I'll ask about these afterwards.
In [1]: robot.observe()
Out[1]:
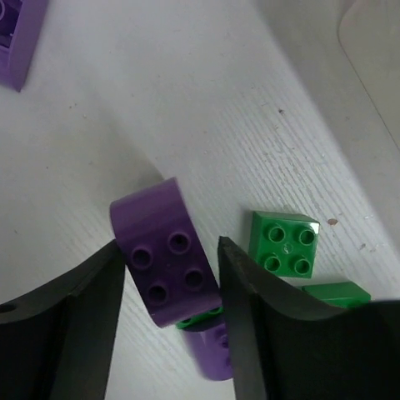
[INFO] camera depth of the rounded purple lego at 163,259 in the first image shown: 13cm
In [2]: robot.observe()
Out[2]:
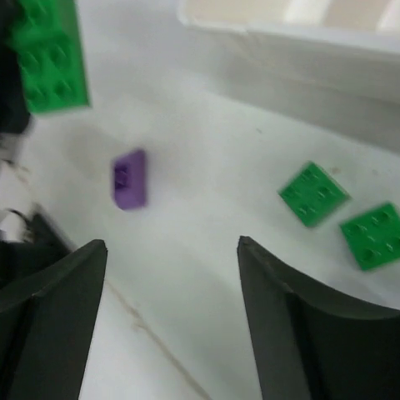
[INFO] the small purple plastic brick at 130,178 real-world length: 6cm
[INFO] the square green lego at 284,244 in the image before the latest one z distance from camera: 17cm
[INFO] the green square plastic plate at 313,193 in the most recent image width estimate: 3cm
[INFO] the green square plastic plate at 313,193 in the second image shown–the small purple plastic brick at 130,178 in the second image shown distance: 19cm
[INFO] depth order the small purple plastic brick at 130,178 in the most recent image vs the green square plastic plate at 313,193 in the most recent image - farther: The small purple plastic brick
